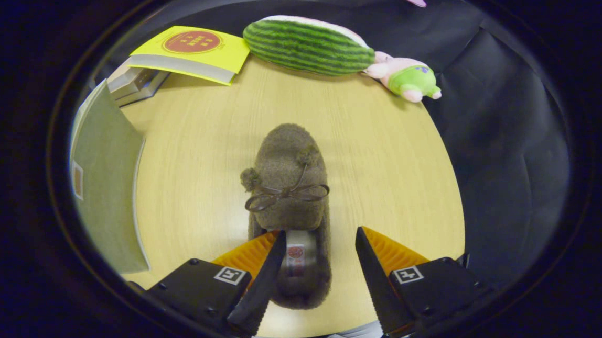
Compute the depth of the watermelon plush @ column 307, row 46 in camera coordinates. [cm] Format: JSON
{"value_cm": 22.8}

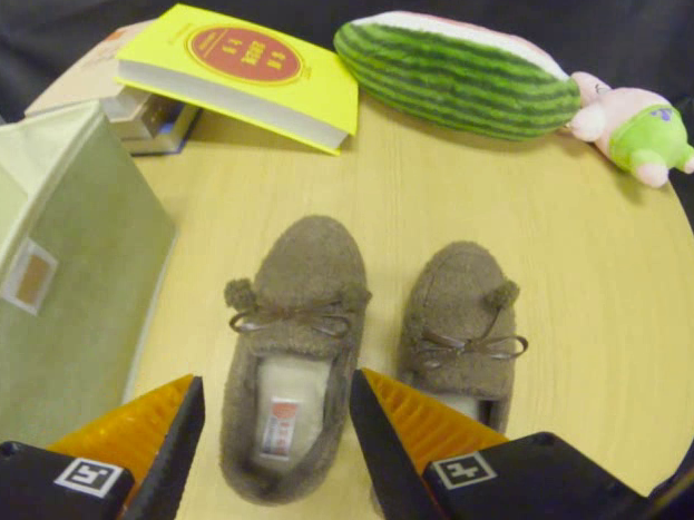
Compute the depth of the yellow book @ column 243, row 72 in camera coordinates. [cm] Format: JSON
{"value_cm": 31.0}

